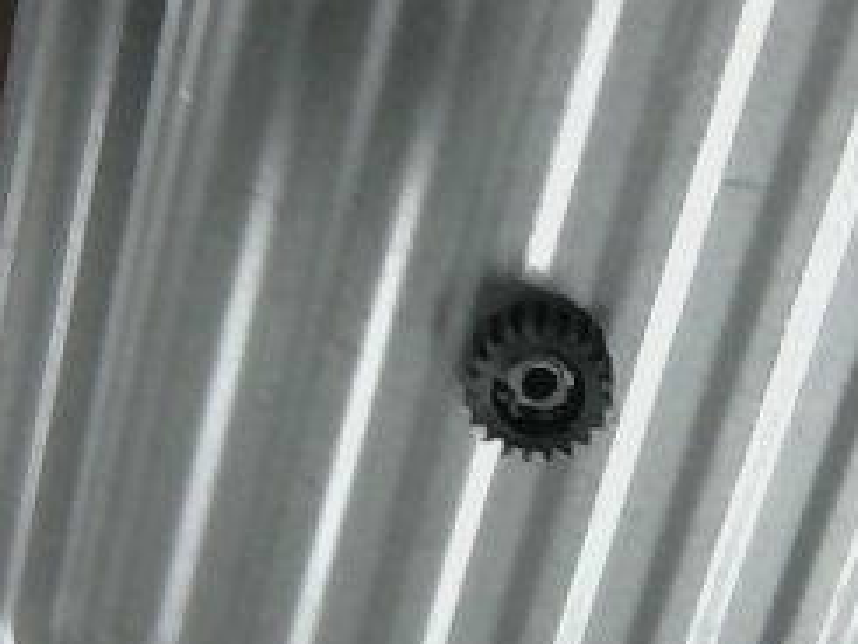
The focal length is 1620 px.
Prompt: Grasp planning: width of the small black toothed bearing gear at (x=534, y=372)?
Response: ~2.5 centimeters

Prompt: What's the depth of the small black toothed bearing gear at (x=534, y=372) in this frame?
Response: ~27.2 centimeters

